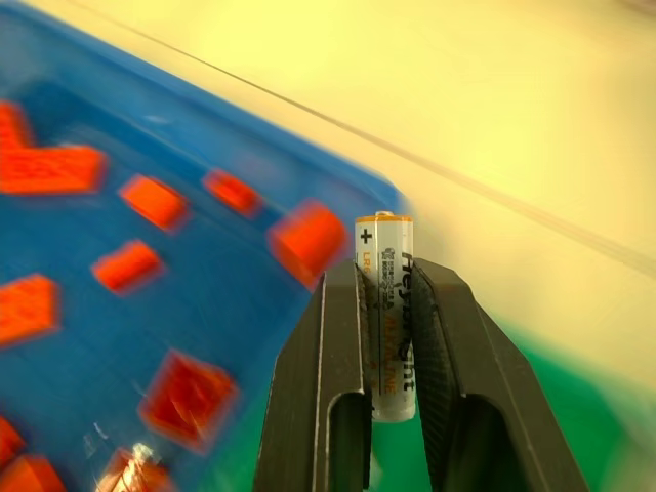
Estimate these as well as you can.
From the viewpoint of this photo, pixel (58, 403) is 20.0 centimeters away.
From the camera's viewpoint, the farther of pixel (224, 305) and pixel (305, 335) is pixel (224, 305).
Pixel (92, 447) appears at a camera distance of 18.8 centimeters.
From where the picture was taken, pixel (172, 235) is about 24.7 centimeters away.
As the crow flies, pixel (177, 460) to pixel (224, 305) is 7.8 centimeters.
